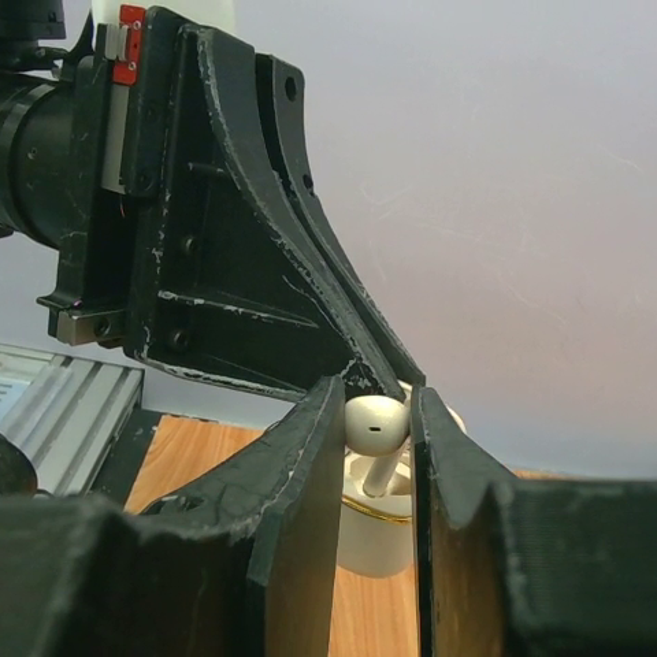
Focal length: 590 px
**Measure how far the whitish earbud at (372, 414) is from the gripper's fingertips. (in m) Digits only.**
0.032

